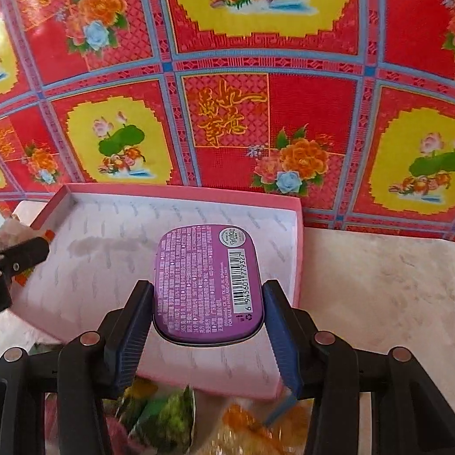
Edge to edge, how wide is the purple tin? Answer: 4.6 centimeters
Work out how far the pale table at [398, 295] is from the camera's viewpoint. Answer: 18.4 centimeters
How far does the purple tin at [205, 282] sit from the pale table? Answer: 18.3 centimeters
